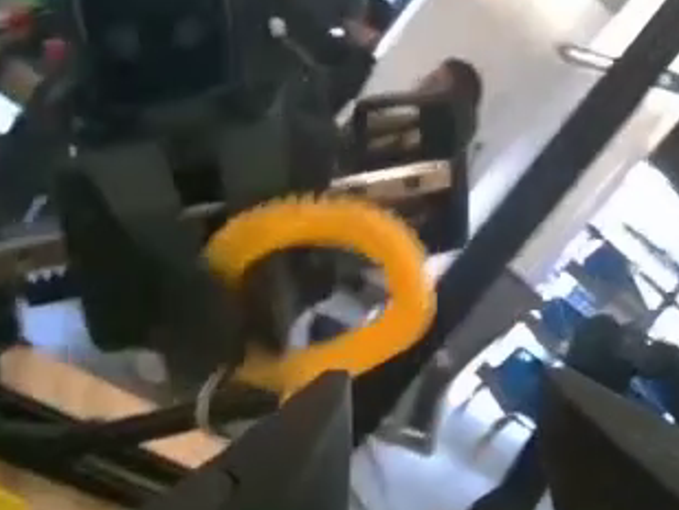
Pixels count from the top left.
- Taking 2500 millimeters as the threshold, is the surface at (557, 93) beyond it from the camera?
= Yes.
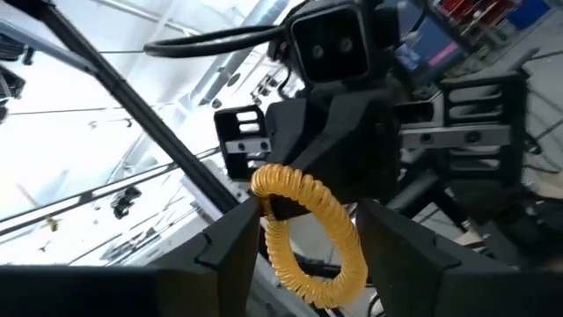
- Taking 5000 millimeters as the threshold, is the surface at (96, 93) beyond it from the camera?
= No.
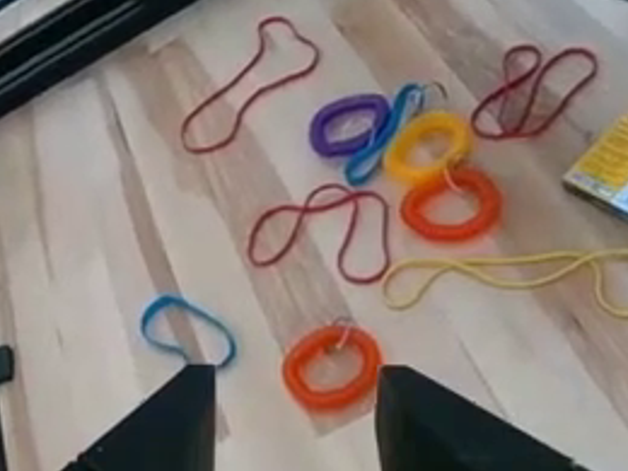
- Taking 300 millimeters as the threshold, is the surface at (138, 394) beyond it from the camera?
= Yes.
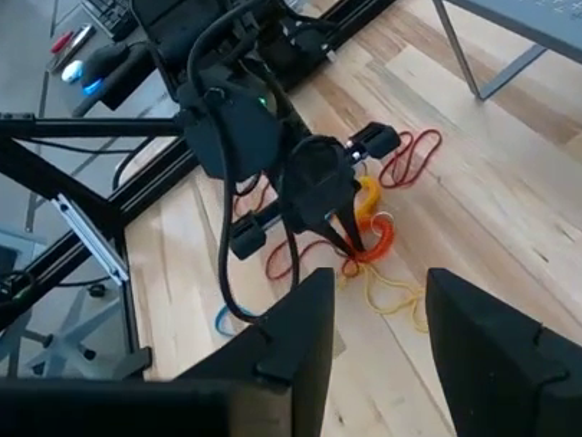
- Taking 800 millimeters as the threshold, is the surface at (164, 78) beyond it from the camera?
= No.
